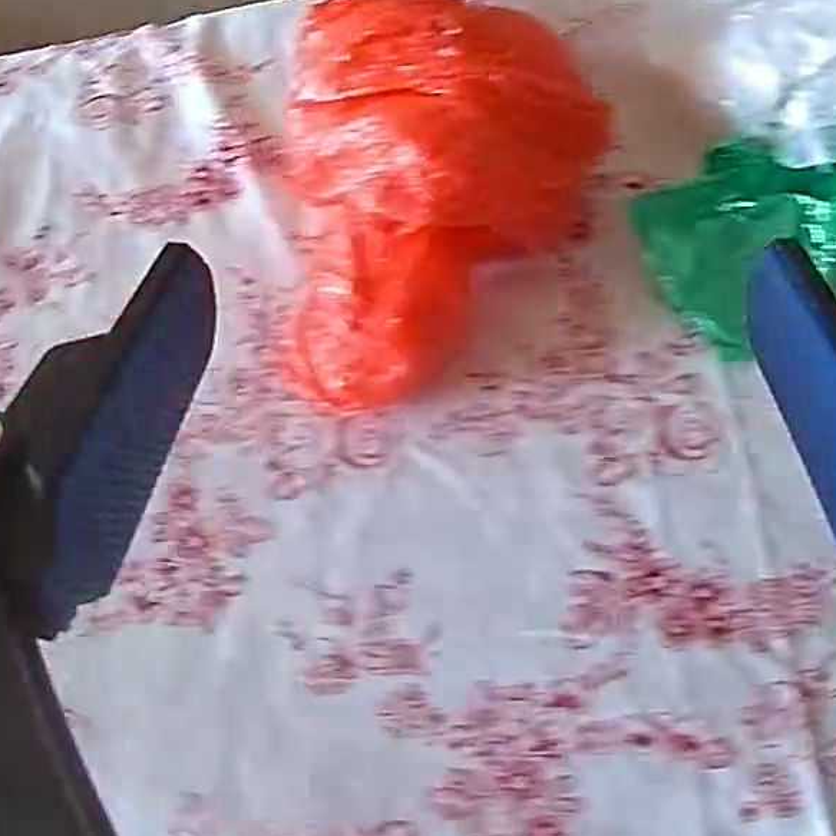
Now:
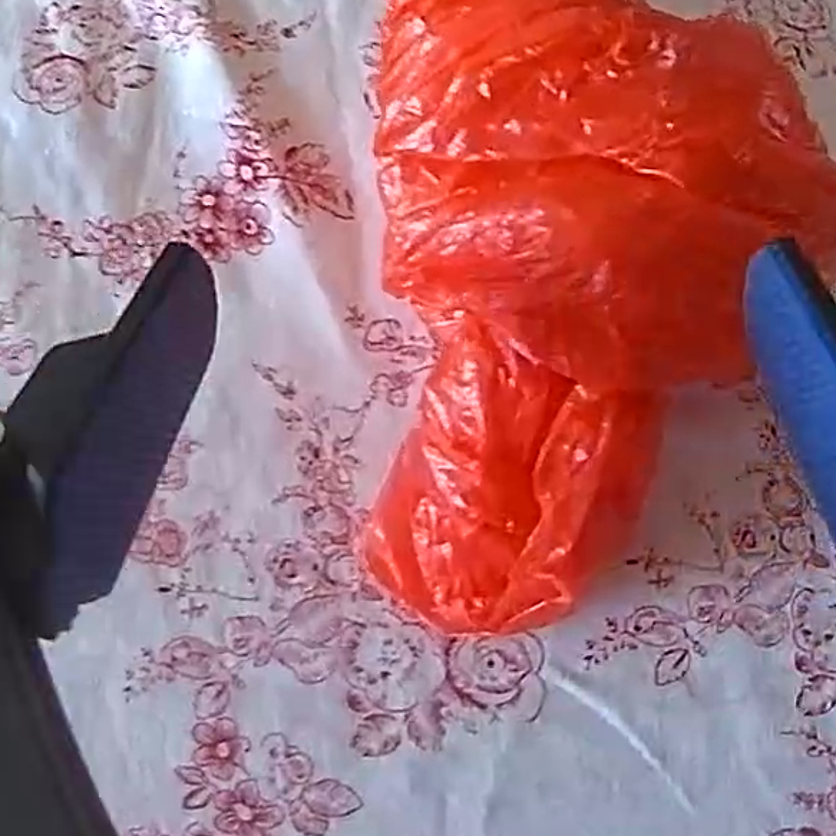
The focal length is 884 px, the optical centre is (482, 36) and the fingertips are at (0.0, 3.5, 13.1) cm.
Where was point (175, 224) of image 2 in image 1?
[180, 190]
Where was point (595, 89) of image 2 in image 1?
[415, 56]
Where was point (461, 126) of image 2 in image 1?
[333, 85]
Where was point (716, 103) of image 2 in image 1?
[491, 57]
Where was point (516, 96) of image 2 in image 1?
[368, 65]
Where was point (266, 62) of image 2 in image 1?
[241, 88]
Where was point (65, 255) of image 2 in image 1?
[106, 215]
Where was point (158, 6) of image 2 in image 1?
[168, 59]
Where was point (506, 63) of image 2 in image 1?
[363, 47]
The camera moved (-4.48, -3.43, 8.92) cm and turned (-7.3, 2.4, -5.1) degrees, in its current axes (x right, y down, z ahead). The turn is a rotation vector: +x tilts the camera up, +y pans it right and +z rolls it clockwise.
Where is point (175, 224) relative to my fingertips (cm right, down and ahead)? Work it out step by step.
Match in image 1: (180, 190)
Lens distortion: significant, but it mostly cancels in the depth
Without the rotation = (180, 190) rotated by (7.3, -2.4, 5.1) degrees = (134, 48)
Disparity in y = 48 - 224 = -176 px
Pixels from centre = 48 - 36 = 12 px
Depth = (focal length * move down - pixels from centre * move ahead) / disparity = (884 * (-3.43) - 12 * 8.92) / (-176) = (-3032.12 - 107.04) / (-176) = -3139.16 / (-176) = 17.8 cm
Right of the camera ≈ -6.6 cm
Down from the camera ≈ 4.0 cm
Offset = (right, down, depth) - fingertips = (-6.6, 4.0, 17.8) - (0.0, 3.5, 13.1) = (-6.6, 0.5, 4.7) cm
Between the fingers? no
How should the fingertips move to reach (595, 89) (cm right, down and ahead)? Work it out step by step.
Match in image 1: (415, 56)
Lens distortion: small
Without the rotation = (415, 56) rotated by (7.3, -2.4, 5.1) degrees = (381, -65)
Disparity in x = 381 - 595 = -214 px
Pixels from centre = 381 - 482 = -101 px
Depth = (focal length * move right - pixels from centre * move ahead) / disparity = (884 * (-4.48) - (-101) * 8.92) / (-214) = (-3960.32 - (-900.92)) / (-214) = -3059.4 / (-214) = 14.3 cm
Right of the camera = (x - centre x) * depth / focal length = (595 - 482) * 14.3 / 884 = 1.8 cm
Down from the camera = (y - centre y) * depth / focal length = (89 - 36) * 14.3 / 884 = 0.9 cm
Offset = (right, down, depth) - fingertips = (1.8, 0.9, 14.3) - (0.0, 3.5, 13.1) = (1.8, -2.6, 1.2) cm
Between the fingers? no
